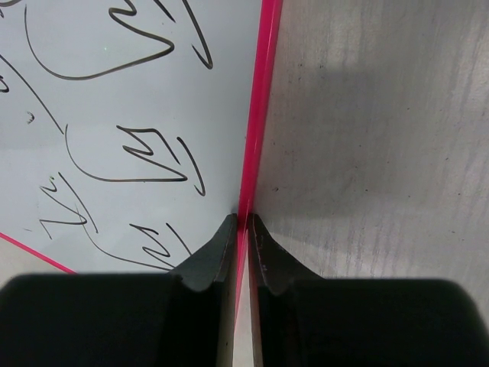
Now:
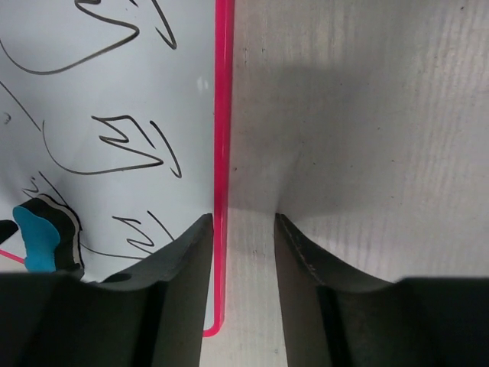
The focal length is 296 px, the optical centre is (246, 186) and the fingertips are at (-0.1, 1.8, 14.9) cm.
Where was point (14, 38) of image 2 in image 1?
[42, 40]
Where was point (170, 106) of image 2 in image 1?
[201, 124]
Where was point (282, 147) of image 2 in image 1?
[332, 171]
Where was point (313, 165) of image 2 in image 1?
[365, 192]
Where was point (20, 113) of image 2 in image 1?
[44, 114]
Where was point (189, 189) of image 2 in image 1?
[211, 206]
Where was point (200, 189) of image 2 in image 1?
[224, 207]
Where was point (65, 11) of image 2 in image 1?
[96, 19]
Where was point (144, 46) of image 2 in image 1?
[177, 62]
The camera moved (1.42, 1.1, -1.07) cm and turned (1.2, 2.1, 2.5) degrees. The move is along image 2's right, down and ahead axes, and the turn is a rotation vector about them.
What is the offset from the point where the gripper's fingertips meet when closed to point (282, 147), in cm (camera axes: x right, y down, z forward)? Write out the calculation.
Same point in image 1: (332, 171)
Lens distortion: small
With the camera's turn undone = (332, 171) rotated by (-1.2, -2.1, -2.5) degrees = (320, 174)
Parallax in x = 320 - 282 = 38 px
Pixels from centre = 320 - 246 = 74 px
Depth = (focal length × move right - pixels from centre × move ahead) / parallax = (296 × 1.42 - 74 × (-1.07)) / 38 = (420.32 - (-79.18)) / 38 = 499.5 / 38 = 13.1 cm
Right of the camera = (x - centre x) × depth / focal length = (282 - 246) × 13.1 / 296 = 1.6 cm
Down from the camera = (y - centre y) × depth / focal length = (147 - 186) × 13.1 / 296 = -1.7 cm
From the fingertips = (right, down, depth) - fingertips = (1.6, -1.7, 13.1) - (-0.1, 1.8, 14.9) = (1.7, -3.5, -1.8) cm
Is that point where the fingertips would close? no
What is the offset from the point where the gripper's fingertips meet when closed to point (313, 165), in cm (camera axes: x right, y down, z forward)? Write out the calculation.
Same point in image 1: (365, 192)
Lens distortion: small
With the camera's turn undone = (365, 192) rotated by (-1.2, -2.1, -2.5) degrees = (353, 193)
Parallax in x = 353 - 313 = 40 px
Pixels from centre = 353 - 246 = 107 px
Depth = (focal length × move right - pixels from centre × move ahead) / parallax = (296 × 1.42 - 107 × (-1.07)) / 40 = (420.32 - (-114.49)) / 40 = 534.81 / 40 = 13.4 cm
Right of the camera = (x - centre x) × depth / focal length = (313 - 246) × 13.4 / 296 = 3.0 cm
Down from the camera = (y - centre y) × depth / focal length = (165 - 186) × 13.4 / 296 = -1.0 cm
From the fingertips = (right, down, depth) - fingertips = (3.0, -1.0, 13.4) - (-0.1, 1.8, 14.9) = (3.1, -2.8, -1.5) cm
Is that point where the fingertips would close? no
